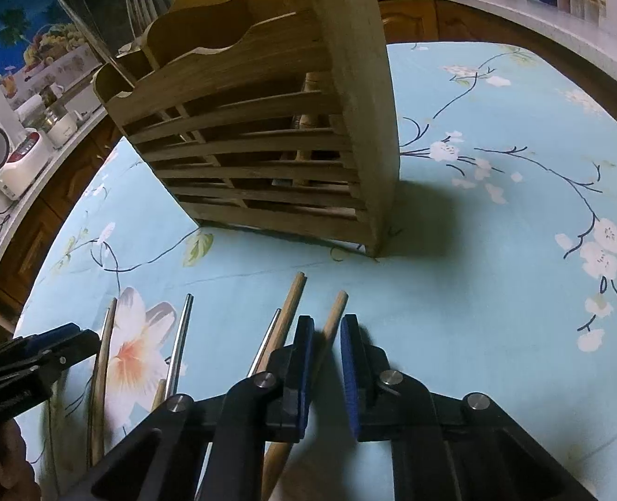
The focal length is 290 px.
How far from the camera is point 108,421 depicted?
129 millimetres

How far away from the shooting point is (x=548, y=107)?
17.0cm

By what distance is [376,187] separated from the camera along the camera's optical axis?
122mm

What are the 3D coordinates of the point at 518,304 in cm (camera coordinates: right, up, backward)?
(9.4, -2.4, -10.2)

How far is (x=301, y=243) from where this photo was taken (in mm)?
163

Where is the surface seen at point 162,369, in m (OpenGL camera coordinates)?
(-0.086, -0.069, -0.142)

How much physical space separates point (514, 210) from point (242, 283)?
0.16m

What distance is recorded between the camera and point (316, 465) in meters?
0.09

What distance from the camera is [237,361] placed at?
132 millimetres

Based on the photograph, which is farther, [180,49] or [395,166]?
[395,166]

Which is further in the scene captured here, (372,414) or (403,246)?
(403,246)

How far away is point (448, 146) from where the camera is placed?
6.86 inches

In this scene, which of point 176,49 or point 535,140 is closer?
point 176,49

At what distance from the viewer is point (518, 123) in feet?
0.55

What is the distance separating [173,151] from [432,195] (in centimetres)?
14.9

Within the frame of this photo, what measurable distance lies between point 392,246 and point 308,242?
0.153 ft

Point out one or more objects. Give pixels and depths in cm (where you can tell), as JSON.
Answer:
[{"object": "slatted wooden utensil holder", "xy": [274, 150], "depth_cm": 11.2}, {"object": "fork", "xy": [141, 13]}]

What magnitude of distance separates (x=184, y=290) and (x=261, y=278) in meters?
0.06
